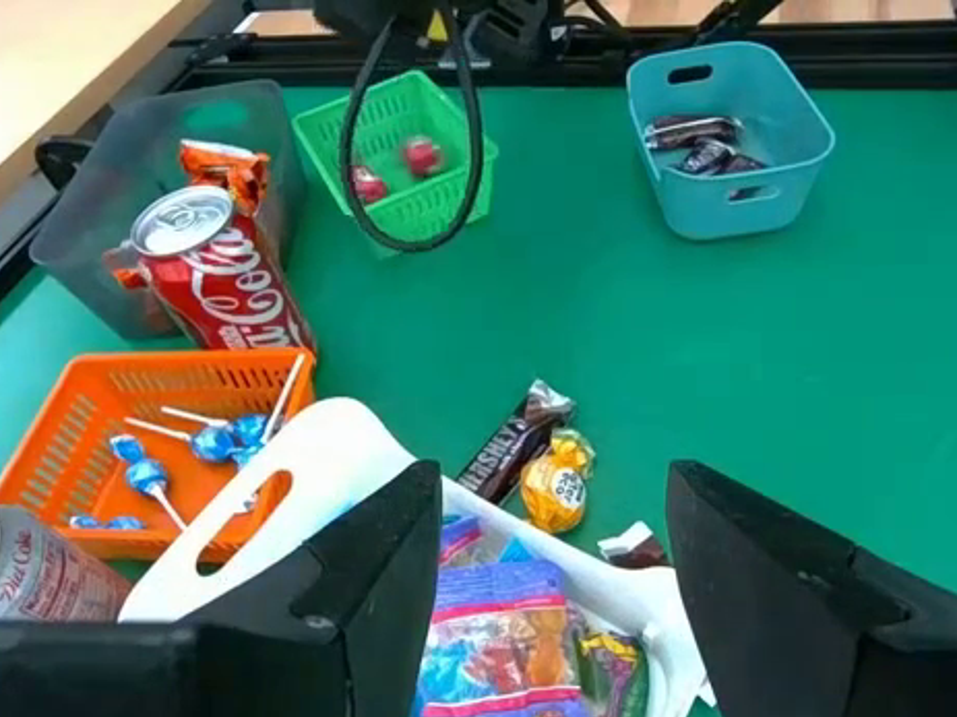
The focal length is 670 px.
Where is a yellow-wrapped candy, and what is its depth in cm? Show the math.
Pixel: (554, 476)
Edge pixels: (521, 474), (583, 484)
Span in pixels = sqrt((583 - 521)**2 + (484 - 474)**2) = 63 px
Real span ~ 3.0 cm
Depth = focal length * real span / span in pixels = 670 * 3.0 / 63 = 31.9 cm
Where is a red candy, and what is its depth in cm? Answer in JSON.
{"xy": [420, 153], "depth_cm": 51.9}
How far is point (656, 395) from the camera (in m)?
0.38
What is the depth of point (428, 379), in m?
0.41
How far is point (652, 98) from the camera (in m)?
0.50
